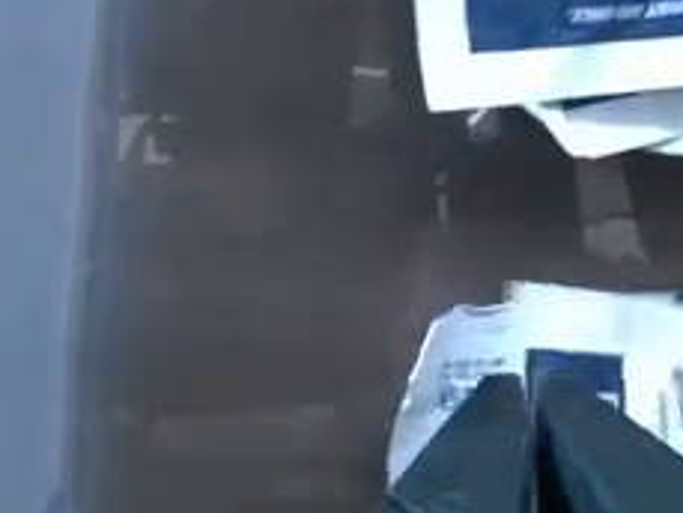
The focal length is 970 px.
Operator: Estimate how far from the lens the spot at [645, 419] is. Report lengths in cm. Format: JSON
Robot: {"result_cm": 14.8}
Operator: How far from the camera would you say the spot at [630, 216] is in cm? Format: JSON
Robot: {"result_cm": 14.6}
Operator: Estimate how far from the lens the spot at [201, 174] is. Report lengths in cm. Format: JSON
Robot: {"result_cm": 13.6}
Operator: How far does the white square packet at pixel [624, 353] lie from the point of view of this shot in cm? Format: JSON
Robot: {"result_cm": 14.7}
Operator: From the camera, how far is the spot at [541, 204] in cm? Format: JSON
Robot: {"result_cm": 14.4}
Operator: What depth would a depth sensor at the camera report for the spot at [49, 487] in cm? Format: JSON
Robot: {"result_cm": 14.4}
